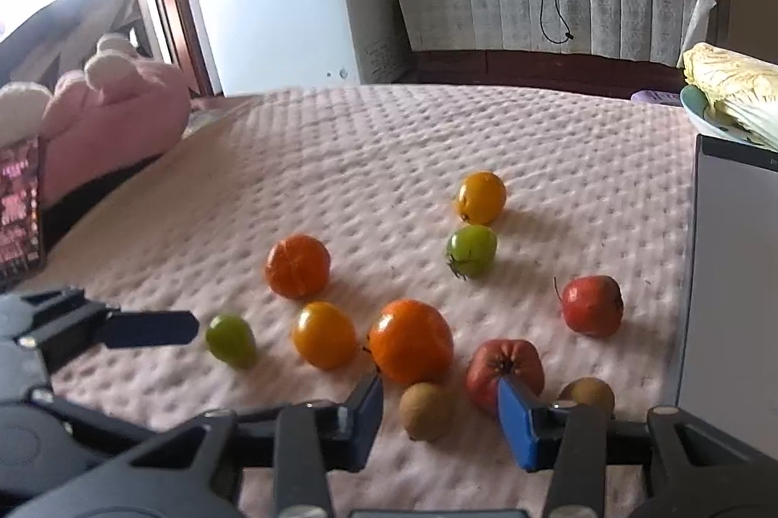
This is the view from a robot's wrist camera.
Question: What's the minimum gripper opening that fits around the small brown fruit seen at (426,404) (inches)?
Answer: The small brown fruit seen at (426,404): about 0.9 inches.

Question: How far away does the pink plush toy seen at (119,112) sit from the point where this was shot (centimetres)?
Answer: Somewhere near 40.0 centimetres.

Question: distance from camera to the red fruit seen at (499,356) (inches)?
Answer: I'd say 7.1 inches.

